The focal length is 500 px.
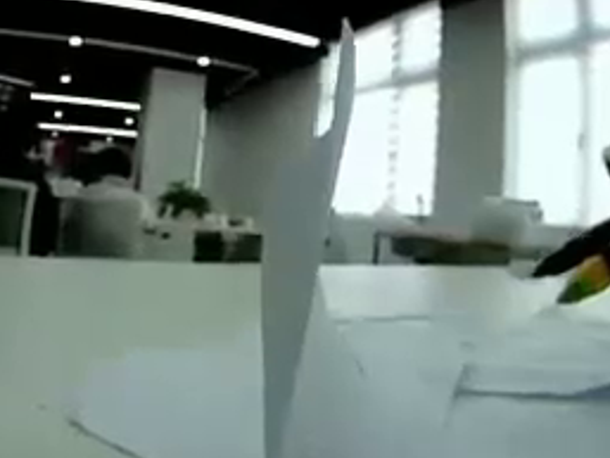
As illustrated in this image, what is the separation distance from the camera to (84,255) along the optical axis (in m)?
2.37

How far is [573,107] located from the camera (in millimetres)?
2646

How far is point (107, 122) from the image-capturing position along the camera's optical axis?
6455 mm

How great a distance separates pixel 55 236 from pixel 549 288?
2.06m

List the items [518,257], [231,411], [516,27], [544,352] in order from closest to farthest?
[231,411] < [544,352] < [518,257] < [516,27]

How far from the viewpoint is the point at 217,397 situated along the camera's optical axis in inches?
12.10

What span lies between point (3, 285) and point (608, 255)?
0.71 metres

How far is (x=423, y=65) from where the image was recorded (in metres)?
3.82

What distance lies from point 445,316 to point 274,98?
556.4 cm

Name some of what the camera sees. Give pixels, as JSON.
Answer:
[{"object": "upright white paper sheet", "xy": [305, 285]}]

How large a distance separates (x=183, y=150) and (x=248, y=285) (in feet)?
17.78

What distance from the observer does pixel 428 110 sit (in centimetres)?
375.1

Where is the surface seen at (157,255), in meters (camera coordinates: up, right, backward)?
(-0.165, -0.944, -3.118)

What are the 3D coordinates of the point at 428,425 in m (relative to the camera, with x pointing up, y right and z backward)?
(-0.117, 0.073, -0.275)

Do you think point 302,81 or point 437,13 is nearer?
point 437,13

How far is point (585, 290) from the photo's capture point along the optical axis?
0.34 meters

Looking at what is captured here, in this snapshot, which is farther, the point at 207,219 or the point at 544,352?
the point at 207,219

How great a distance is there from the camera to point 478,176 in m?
3.23
